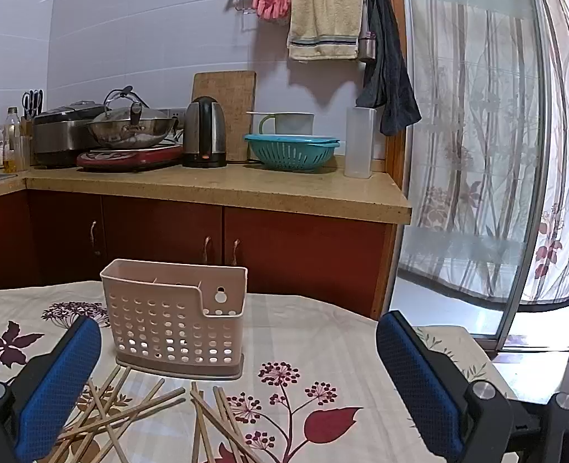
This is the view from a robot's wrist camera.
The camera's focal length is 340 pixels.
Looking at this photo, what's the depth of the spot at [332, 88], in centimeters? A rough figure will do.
around 115 centimeters
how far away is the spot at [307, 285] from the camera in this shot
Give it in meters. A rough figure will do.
around 0.77 meters
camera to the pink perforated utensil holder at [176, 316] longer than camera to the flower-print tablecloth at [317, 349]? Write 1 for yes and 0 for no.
0
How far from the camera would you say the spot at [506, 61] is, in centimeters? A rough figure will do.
around 115 centimeters
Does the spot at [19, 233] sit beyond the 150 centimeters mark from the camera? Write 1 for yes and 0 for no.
0
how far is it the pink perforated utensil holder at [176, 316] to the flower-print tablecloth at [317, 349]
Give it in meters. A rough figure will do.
around 0.23 meters
